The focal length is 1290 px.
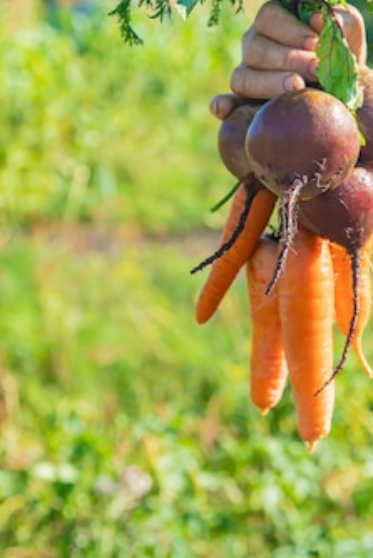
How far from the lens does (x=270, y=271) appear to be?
81.8 inches

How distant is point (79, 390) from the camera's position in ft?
14.1

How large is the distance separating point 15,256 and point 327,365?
13.0ft

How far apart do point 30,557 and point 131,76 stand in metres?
6.91

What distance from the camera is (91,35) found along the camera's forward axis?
9.70 m

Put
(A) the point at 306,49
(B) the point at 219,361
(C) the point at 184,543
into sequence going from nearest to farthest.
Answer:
(A) the point at 306,49
(C) the point at 184,543
(B) the point at 219,361

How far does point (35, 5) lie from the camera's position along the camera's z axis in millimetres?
10185

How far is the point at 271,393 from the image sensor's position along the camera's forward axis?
222 cm

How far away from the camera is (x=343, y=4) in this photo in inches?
71.3

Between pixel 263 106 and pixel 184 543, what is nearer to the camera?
pixel 263 106

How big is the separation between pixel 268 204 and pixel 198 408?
7.44 feet

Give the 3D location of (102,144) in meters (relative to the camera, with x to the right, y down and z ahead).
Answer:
(-0.58, -0.94, 8.97)

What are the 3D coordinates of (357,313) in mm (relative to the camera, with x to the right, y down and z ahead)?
(266, 53, 2016)

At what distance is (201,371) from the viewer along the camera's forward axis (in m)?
4.34

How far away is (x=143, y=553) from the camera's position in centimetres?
316

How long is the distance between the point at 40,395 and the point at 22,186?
4.41m

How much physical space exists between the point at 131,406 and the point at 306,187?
259 cm

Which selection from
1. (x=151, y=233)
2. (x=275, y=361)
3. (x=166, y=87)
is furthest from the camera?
(x=166, y=87)

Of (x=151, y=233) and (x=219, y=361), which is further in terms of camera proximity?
(x=151, y=233)

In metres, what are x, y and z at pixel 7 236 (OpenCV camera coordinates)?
(-1.11, -0.27, 8.01)

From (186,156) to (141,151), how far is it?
37 cm

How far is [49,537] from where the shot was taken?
3327 millimetres

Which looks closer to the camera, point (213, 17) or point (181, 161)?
point (213, 17)
